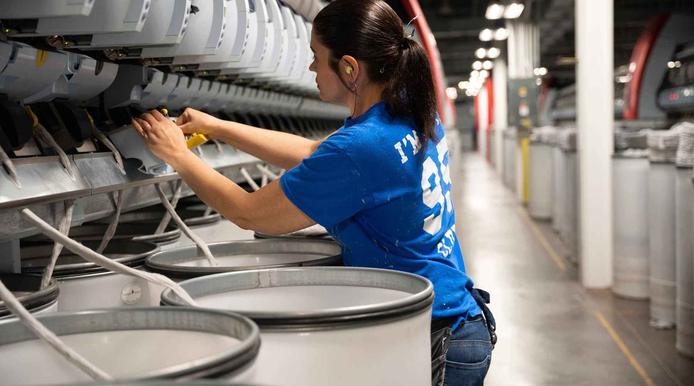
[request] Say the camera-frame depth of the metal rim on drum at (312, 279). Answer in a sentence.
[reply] The z-distance from the camera to the metal rim on drum at (312, 279) is 2.09 m.
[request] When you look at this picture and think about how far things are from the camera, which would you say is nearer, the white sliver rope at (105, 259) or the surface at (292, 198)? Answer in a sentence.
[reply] Comparing the white sliver rope at (105, 259) and the surface at (292, 198), the smaller distance from the camera belongs to the white sliver rope at (105, 259).
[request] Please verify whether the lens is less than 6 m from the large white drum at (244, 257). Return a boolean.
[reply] true
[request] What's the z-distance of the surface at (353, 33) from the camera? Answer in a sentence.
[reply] The surface at (353, 33) sits 2.36 m from the camera.
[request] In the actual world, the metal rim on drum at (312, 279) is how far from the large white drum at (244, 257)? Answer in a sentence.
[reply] The estimated distance from the large white drum at (244, 257) to the metal rim on drum at (312, 279) is 0.44 m.
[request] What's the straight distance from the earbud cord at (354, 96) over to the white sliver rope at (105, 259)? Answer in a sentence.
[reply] The estimated distance from the white sliver rope at (105, 259) to the earbud cord at (354, 96) is 0.83 m.
